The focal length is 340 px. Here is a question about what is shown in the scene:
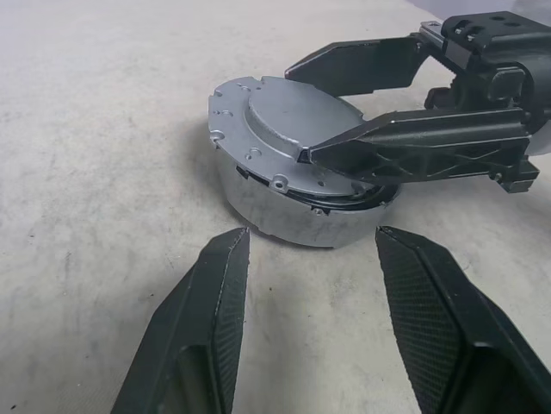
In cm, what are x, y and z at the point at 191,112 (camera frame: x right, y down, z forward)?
(-5.0, -5.8, 20.1)

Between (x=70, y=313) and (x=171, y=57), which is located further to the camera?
(x=171, y=57)

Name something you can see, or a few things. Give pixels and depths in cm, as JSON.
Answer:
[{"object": "motor housing", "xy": [301, 212], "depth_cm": 13.6}]

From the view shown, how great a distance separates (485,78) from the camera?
127 mm

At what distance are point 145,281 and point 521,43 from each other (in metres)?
0.172

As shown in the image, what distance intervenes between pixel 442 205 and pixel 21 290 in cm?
20.5

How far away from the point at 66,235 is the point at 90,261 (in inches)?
0.66

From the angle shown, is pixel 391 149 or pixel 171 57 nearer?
pixel 391 149

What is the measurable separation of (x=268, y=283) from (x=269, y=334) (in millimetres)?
21

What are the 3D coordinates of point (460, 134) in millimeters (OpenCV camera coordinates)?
(63, -26, 115)

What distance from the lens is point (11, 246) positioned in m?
0.128

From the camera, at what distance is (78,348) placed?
11.2 centimetres

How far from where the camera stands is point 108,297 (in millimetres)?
125

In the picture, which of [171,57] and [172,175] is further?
[171,57]

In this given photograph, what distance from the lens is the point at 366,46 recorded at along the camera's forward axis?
0.545 ft

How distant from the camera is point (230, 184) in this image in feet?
0.485

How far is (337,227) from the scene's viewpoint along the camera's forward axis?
142mm

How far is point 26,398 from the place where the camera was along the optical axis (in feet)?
0.329
